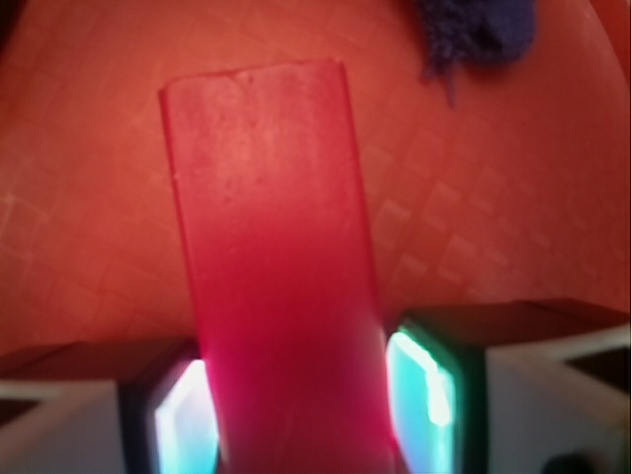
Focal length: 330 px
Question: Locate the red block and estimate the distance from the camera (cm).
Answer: [272, 257], 5 cm

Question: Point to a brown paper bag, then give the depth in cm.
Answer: Brown paper bag not visible.

